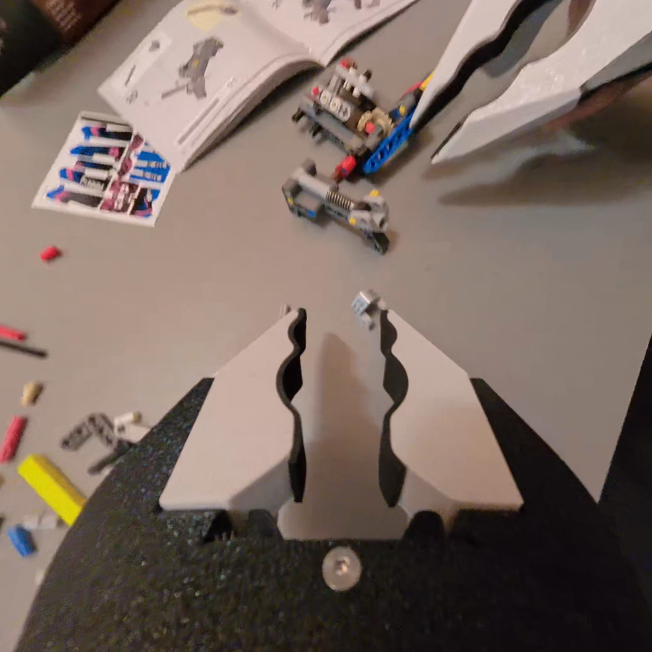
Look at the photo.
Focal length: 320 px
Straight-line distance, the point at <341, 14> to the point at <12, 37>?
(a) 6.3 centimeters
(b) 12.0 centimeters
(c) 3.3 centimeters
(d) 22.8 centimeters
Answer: d
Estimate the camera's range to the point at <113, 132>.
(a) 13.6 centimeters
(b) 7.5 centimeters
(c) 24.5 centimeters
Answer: c
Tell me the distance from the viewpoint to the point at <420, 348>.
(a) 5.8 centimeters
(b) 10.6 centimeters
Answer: b
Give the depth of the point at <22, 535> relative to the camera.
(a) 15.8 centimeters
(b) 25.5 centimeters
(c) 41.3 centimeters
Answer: a
